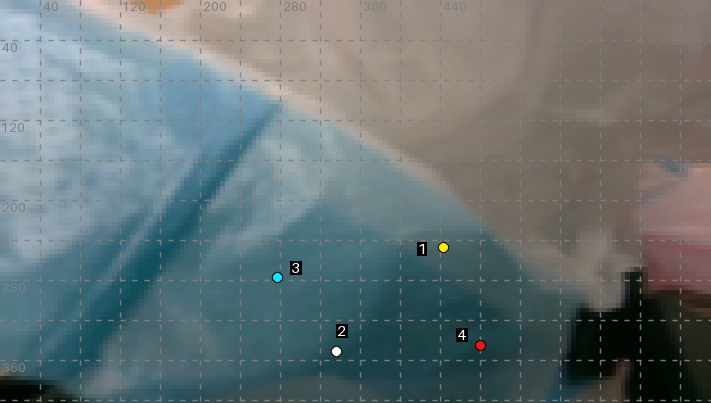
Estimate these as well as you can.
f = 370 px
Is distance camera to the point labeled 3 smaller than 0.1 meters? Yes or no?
yes
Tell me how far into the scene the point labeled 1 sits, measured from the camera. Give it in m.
About 0.074 meters from the camera.
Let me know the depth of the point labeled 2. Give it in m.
It's 0.066 meters away.
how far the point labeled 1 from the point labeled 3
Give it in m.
I get 0.033 meters.
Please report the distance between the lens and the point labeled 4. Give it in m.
Roughly 0.071 meters.
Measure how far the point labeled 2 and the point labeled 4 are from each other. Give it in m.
Somewhere around 0.029 meters.
